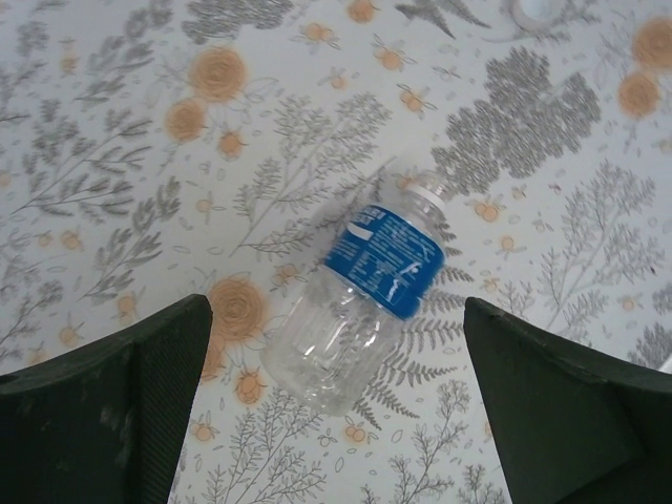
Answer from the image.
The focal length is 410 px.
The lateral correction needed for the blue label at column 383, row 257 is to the right.
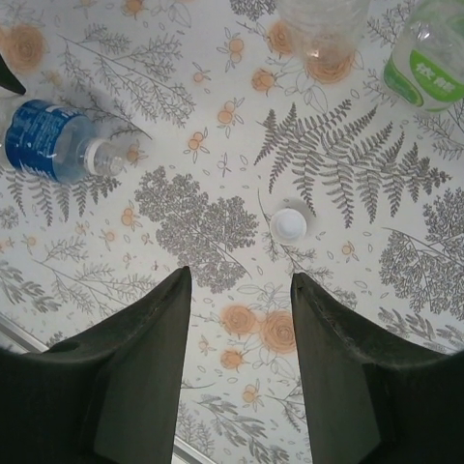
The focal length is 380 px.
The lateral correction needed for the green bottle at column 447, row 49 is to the right.
